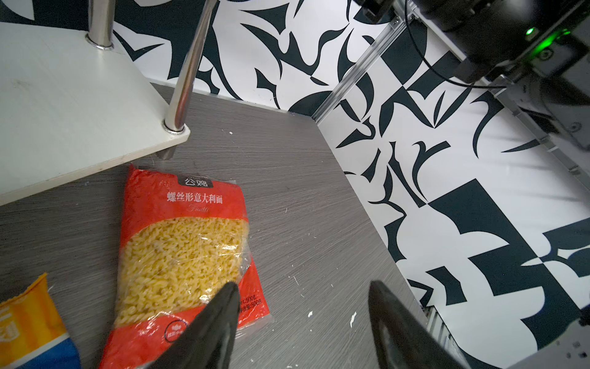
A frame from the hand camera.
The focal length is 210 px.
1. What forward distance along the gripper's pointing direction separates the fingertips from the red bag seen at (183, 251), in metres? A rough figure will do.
About 0.13 metres
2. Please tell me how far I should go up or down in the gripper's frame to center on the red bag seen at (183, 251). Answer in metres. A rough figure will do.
Down 0.11 metres
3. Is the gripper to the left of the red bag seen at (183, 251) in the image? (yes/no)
No
